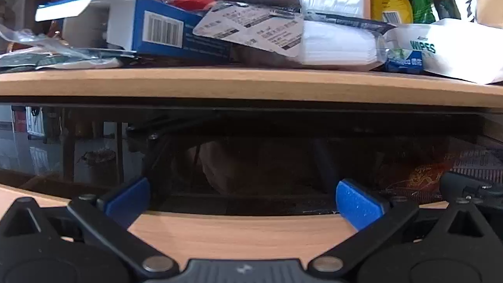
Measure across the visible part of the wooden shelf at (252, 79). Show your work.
True span ≈ 1.5 cm
Edges: (252, 99), (253, 68)
Apparent span = √((253 − 252)² + (99 − 68)²) = 31 px
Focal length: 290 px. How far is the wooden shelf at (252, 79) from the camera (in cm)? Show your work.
Depth = focal length × true span ÷ apparent span = 290 × 1.5 ÷ 31 = 14.0 cm
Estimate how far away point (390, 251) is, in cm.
5.8
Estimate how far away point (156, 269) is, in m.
0.056
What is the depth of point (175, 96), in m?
0.139
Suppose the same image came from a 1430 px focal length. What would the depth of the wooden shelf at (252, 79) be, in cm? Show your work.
Depth = focal length × true span ÷ apparent span = 1430 × 1.5 ÷ 31 = 69.2 cm
